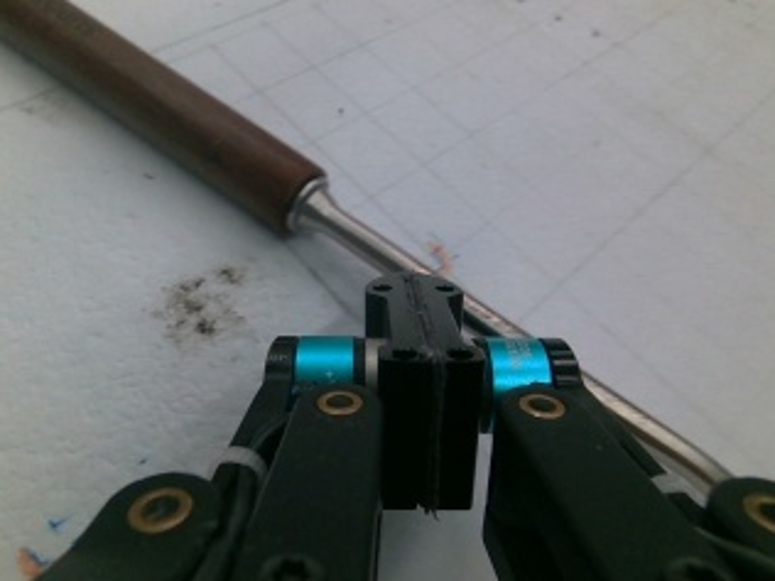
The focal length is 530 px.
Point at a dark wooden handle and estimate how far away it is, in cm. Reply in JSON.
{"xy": [248, 165], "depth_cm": 11.9}
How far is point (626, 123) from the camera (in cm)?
16.2
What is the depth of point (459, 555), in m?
0.096
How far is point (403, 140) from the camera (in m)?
0.147
